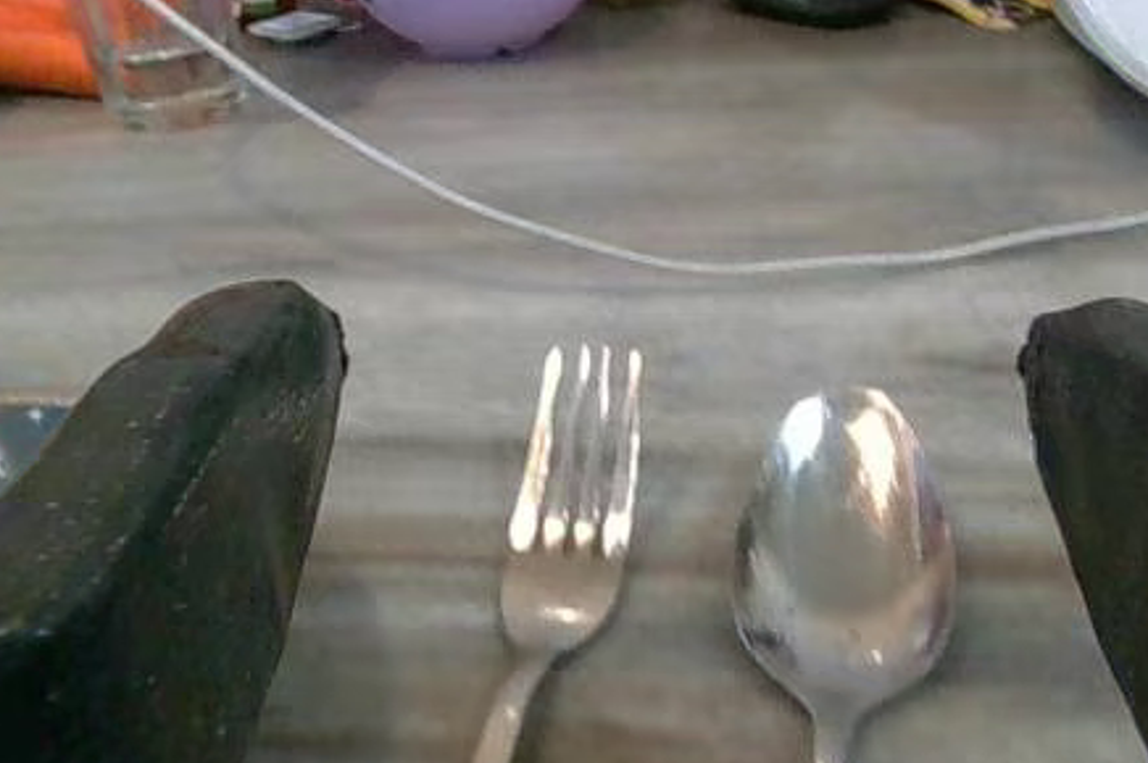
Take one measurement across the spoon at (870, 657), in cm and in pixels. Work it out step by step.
Real size ≈ 3.1 cm
Edge pixels: (754, 657), (938, 657)
Size in the image = 938 - 754 = 184 px
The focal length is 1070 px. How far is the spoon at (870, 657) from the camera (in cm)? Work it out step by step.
Distance = focal length * real size / size in the image = 1070 * 3.1 / 184 = 18.0 cm
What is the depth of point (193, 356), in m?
0.079
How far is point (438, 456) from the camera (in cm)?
24.3
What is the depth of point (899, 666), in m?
0.177
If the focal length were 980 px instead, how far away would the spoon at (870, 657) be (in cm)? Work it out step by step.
Distance = focal length * real size / size in the image = 980 * 3.1 / 184 = 16.5 cm
